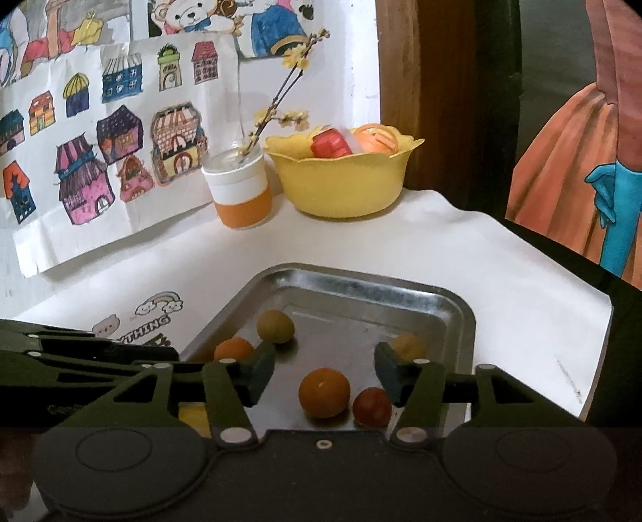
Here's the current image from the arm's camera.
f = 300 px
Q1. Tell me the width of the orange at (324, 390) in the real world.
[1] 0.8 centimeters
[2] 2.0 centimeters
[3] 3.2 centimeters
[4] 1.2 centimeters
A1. 3

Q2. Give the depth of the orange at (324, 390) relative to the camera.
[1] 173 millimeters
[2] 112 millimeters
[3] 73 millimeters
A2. 1

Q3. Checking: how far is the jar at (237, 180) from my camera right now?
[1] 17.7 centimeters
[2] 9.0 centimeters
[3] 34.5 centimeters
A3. 3

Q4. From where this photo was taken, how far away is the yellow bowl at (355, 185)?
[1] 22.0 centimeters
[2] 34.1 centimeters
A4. 2

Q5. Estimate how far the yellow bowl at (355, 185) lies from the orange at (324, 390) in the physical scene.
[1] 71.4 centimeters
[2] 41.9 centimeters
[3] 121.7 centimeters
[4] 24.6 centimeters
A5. 4

